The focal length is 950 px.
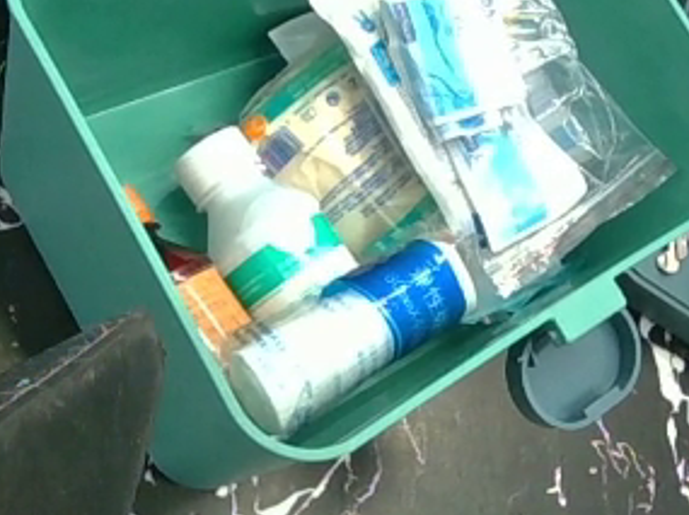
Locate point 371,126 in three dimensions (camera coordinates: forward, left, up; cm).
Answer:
(35.4, -1.0, 4.9)

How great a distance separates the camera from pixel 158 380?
0.16m

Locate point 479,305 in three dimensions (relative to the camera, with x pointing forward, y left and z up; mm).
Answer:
(334, -48, -17)

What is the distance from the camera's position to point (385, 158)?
353 millimetres

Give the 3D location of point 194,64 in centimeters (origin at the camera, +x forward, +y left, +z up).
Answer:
(37.4, 5.8, 7.6)

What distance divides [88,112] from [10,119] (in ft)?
0.24

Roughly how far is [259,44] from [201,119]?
0.126ft

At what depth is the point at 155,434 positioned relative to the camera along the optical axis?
30.8 centimetres

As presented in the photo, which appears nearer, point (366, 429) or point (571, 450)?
point (366, 429)

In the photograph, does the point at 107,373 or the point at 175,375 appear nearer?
the point at 107,373

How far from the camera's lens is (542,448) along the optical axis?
39.5 centimetres

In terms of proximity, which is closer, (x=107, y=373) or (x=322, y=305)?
(x=107, y=373)

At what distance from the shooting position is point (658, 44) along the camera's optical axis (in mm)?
338

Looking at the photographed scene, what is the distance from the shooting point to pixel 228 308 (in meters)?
0.33

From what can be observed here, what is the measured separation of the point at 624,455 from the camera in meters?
0.41

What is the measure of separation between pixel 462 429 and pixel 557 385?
0.11 m

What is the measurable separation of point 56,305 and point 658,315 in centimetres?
25.7

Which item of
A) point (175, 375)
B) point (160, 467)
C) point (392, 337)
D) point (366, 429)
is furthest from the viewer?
point (160, 467)

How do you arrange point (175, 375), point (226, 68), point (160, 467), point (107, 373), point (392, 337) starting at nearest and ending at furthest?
1. point (107, 373)
2. point (175, 375)
3. point (392, 337)
4. point (160, 467)
5. point (226, 68)

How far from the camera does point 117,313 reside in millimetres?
281

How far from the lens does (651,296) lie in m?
0.41

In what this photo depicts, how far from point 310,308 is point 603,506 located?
17.8 centimetres

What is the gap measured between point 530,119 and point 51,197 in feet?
0.55
